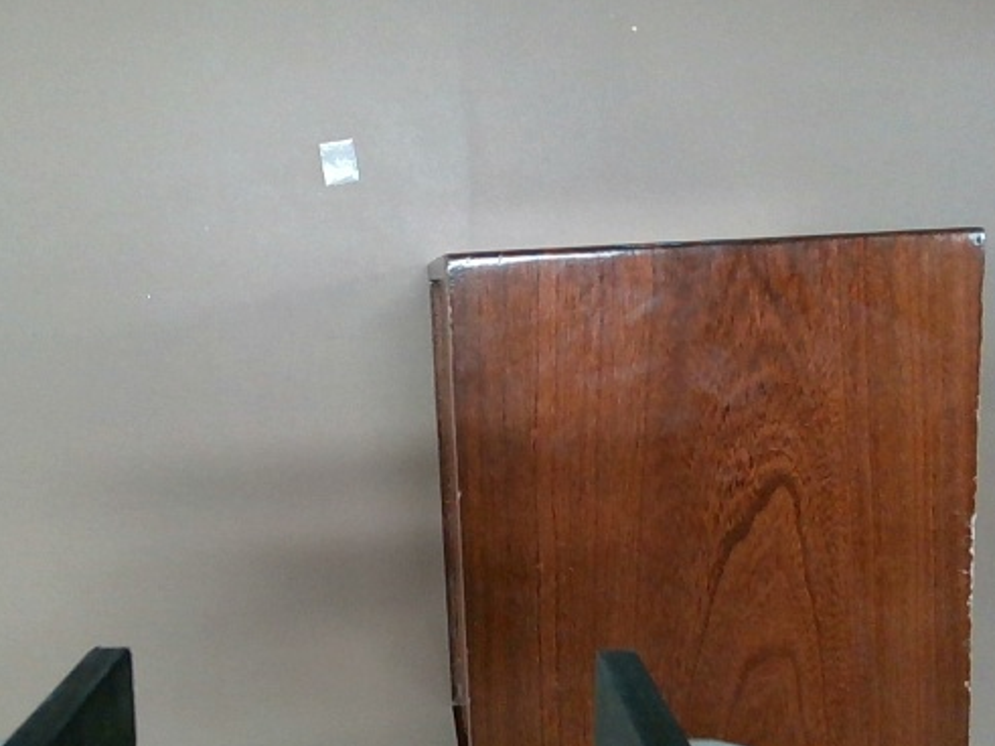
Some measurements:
Operator: how far is the hand from the small pale scrap at pixel x=339, y=163 at the finger tips
In m, please.
Robot: 0.448 m
